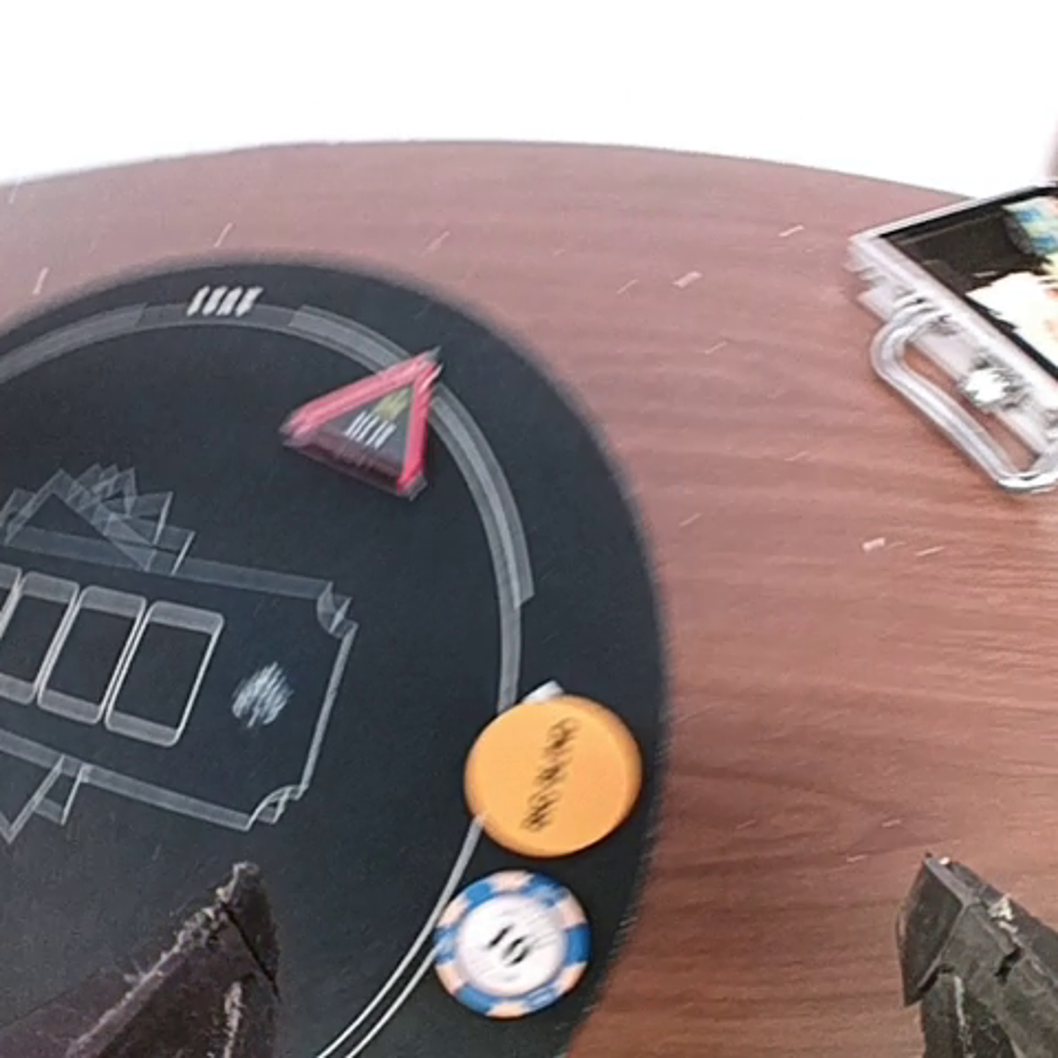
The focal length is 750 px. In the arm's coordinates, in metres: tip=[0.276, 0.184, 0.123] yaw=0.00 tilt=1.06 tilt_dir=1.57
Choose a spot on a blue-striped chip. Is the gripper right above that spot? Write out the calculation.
Blue-striped chip: at (512, 937)
Going straight down, the gripper lands at: (599, 967)
Error right in the picture ≈ -0.023 m
Error up in the picture ≈ 0.008 m
Picture right, in the arm's axes = (cos(yaw), sin(yaw)) = (cos(0.00), sin(0.00)) = (1.000, 0.000)
Picture up, in the arm's axes = (-sin(yaw), cos(yaw)) = (0.000, 1.000)
Move = error right × picture right + error up × picture up = -0.023 × (1.000, 0.000) + 0.008 × (0.000, 1.000) = (-0.023, 0.008) m
Goal = tip + move = (0.276, 0.184) + (-0.023, 0.008) = (0.253, 0.192) m
Length of the move = √((-0.023)² + 0.008²) = 0.024 m
Lined up (within 0.02 m)? 0.024 ≥ 0.02, so no
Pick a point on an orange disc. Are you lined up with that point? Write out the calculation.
Orange disc: at (556, 765)
Going straight down, the gripper lands at: (599, 967)
Error right in the picture ≈ -0.012 m
Error up in the picture ≈ 0.060 m
Picture right, in the arm's axes = (cos(yaw), sin(yaw)) = (cos(0.00), sin(0.00)) = (1.000, 0.000)
Picture up, in the arm's axes = (-sin(yaw), cos(yaw)) = (0.000, 1.000)
Move = error right × picture right + error up × picture up = -0.012 × (1.000, 0.000) + 0.060 × (0.000, 1.000) = (-0.012, 0.060) m
Goal = tip + move = (0.276, 0.184) + (-0.012, 0.060) = (0.264, 0.244) m
Length of the move = √((-0.012)² + 0.060²) = 0.061 m
Lined up (within 0.02 m)? 0.061 ≥ 0.02, so no
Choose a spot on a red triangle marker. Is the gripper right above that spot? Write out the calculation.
Red triangle marker: at (364, 428)
Going straight down, the gripper lands at: (599, 967)
Error right in the picture ≈ -0.090 m
Error up in the picture ≈ 0.193 m
Picture right, in the arm's axes = (cos(yaw), sin(yaw)) = (cos(0.00), sin(0.00)) = (1.000, 0.000)
Picture up, in the arm's axes = (-sin(yaw), cos(yaw)) = (0.000, 1.000)
Move = error right × picture right + error up × picture up = -0.090 × (1.000, 0.000) + 0.193 × (0.000, 1.000) = (-0.090, 0.193) m
Goal = tip + move = (0.276, 0.184) + (-0.090, 0.193) = (0.186, 0.377) m
Length of the move = √((-0.090)² + 0.193²) = 0.213 m
Lined up (within 0.02 m)? 0.213 ≥ 0.02, so no
